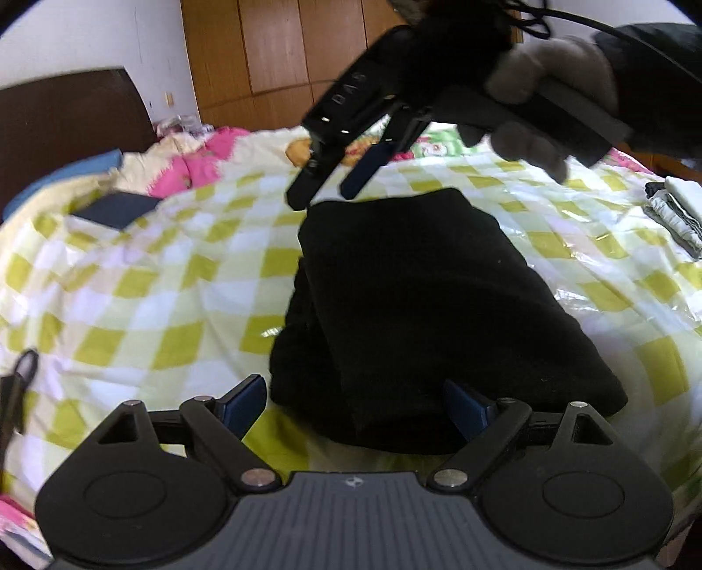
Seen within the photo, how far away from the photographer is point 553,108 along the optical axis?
0.460 ft

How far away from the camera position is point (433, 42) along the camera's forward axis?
129 mm

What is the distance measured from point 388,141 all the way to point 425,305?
0.145m

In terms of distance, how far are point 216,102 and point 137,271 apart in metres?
2.192

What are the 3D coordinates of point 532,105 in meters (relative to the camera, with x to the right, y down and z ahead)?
(0.105, -0.117, 0.144)

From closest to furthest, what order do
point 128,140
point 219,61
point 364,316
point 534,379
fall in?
1. point 534,379
2. point 364,316
3. point 128,140
4. point 219,61

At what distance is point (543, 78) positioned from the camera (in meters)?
0.133

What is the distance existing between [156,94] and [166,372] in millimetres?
1934

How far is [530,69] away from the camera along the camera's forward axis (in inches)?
5.07

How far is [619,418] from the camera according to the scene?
15.6 cm

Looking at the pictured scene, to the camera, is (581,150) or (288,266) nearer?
(581,150)

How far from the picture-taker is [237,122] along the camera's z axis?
200.8 cm

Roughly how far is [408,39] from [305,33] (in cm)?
229.9

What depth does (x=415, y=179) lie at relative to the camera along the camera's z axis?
0.557m

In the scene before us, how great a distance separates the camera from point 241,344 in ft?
0.867

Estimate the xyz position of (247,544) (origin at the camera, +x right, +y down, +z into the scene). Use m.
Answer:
(-0.017, 0.039, 0.041)

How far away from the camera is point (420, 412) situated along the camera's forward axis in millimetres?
130

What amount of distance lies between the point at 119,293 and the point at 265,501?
40.4cm

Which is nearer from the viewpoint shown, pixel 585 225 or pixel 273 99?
pixel 585 225

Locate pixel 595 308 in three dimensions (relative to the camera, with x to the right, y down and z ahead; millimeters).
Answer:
(222, 4, 240)

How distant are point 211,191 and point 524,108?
62.5 centimetres

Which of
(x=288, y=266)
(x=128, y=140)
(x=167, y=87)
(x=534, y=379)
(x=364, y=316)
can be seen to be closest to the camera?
(x=534, y=379)

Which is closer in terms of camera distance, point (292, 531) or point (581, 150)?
point (292, 531)
